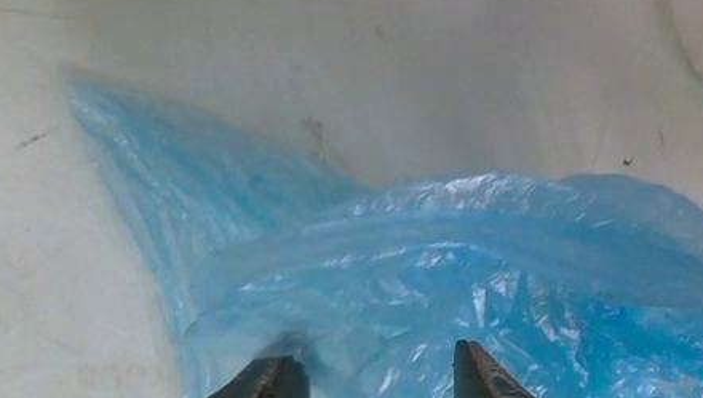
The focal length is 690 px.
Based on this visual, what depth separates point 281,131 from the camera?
1.064 ft

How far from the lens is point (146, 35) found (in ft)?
0.99

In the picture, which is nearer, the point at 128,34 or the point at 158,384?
the point at 158,384

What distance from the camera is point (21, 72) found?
27.1 cm

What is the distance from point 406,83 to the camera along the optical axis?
14.58 inches

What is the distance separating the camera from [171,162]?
293 millimetres

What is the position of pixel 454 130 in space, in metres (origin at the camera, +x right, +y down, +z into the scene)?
(0.057, -0.037, 0.381)

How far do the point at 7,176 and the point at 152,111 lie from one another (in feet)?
0.20

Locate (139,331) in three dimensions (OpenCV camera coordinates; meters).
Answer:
(-0.083, 0.053, 0.270)

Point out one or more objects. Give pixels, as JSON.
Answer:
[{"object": "film", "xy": [373, 366]}]

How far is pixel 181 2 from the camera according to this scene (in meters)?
0.31

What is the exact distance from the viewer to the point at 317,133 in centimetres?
33.4

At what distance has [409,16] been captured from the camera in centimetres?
38.1

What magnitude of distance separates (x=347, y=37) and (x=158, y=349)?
18.0cm

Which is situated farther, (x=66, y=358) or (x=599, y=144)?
(x=599, y=144)

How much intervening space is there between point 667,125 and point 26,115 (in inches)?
16.36

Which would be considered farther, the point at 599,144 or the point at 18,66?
the point at 599,144

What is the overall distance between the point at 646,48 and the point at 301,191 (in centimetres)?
31.2
